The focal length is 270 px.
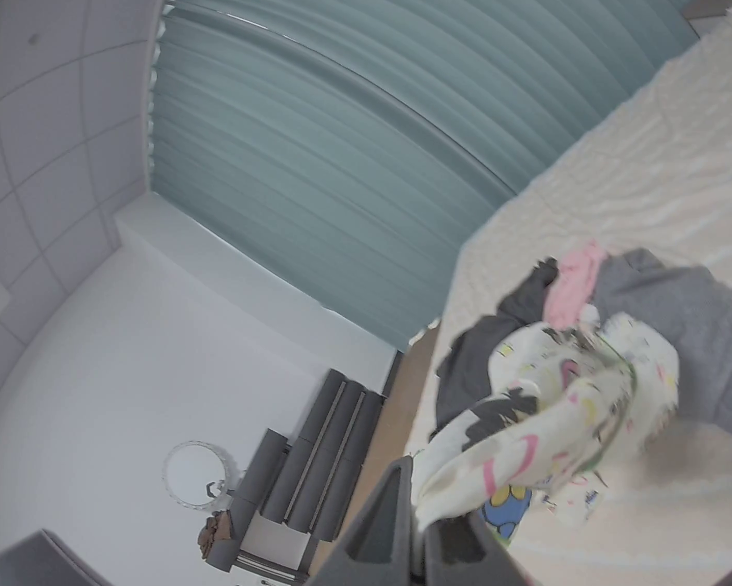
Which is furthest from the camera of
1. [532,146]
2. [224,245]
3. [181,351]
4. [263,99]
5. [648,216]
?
[224,245]

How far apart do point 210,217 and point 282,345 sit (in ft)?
4.17

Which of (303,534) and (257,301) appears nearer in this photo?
(303,534)

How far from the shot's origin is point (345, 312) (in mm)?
2365

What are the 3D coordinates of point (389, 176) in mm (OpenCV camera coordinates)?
(121, -655, 1460)

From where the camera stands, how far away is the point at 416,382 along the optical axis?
73.42 inches

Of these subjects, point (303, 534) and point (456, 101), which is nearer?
point (456, 101)

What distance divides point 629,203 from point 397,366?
7.191 feet

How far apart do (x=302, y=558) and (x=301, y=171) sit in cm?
255.8

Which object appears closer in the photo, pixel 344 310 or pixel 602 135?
pixel 602 135

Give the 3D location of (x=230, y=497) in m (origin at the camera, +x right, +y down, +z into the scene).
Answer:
(-1.052, 1.435, 1.548)

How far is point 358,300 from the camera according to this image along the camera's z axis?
2.24 meters

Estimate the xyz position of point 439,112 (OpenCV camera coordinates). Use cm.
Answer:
(32.1, -87.3, 113.7)

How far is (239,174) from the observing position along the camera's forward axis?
1.80 metres

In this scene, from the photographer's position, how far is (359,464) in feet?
5.72

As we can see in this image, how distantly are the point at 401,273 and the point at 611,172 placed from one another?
1.47 metres

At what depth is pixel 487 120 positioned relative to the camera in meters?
1.07

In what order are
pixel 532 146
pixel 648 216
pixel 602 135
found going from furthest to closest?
pixel 532 146 → pixel 602 135 → pixel 648 216

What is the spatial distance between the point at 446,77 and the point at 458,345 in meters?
1.21

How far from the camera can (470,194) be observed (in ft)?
4.41

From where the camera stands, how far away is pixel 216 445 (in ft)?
5.72

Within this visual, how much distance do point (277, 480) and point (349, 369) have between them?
3.335 feet

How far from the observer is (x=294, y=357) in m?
2.24
